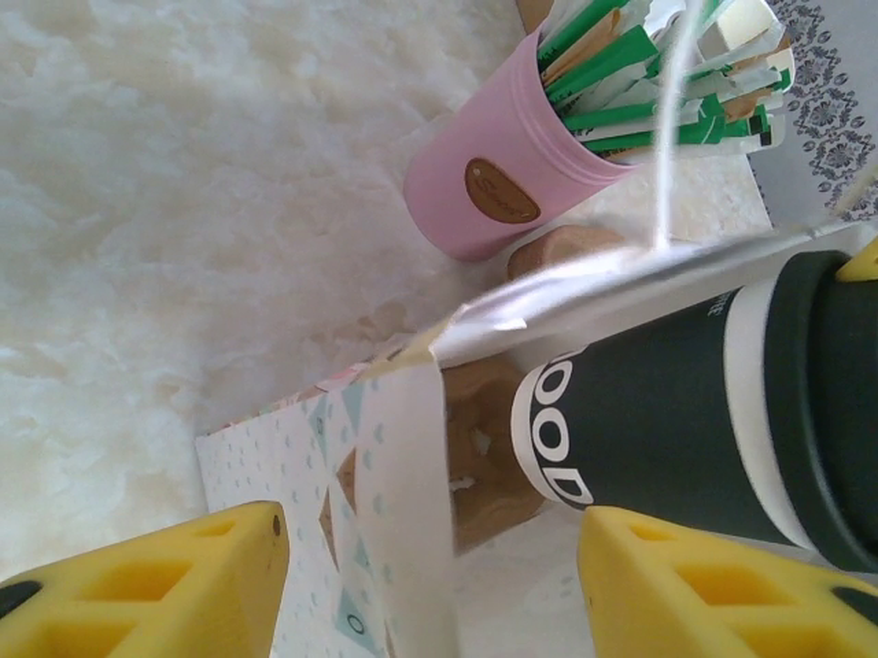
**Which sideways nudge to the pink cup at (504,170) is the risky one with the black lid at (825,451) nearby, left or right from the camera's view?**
right

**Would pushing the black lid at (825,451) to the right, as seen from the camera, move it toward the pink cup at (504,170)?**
no

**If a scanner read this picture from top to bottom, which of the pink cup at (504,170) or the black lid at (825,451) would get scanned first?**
the pink cup

